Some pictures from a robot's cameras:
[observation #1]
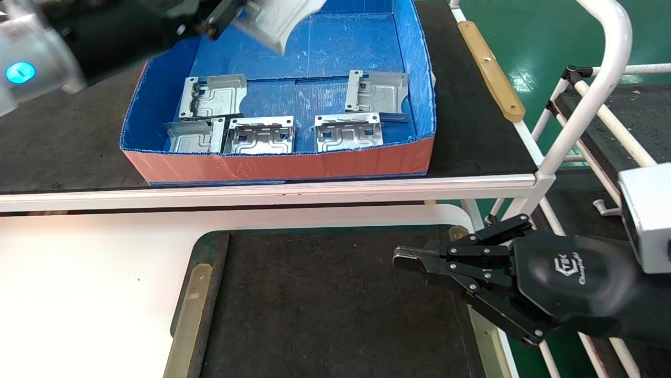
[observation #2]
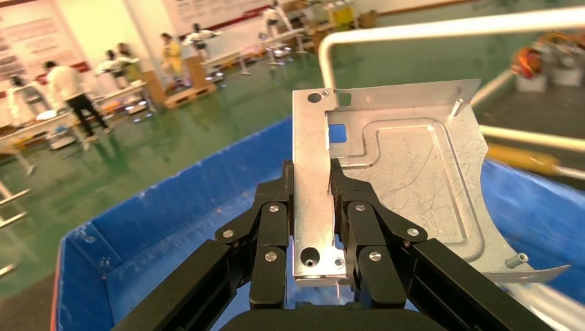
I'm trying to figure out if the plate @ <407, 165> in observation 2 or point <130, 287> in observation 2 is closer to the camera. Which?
the plate @ <407, 165> in observation 2
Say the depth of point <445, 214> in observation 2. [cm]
17 cm
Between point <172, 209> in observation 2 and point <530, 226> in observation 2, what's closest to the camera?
point <530, 226> in observation 2
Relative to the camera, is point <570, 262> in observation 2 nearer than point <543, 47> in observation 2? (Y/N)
Y
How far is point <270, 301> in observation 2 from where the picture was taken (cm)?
8 cm
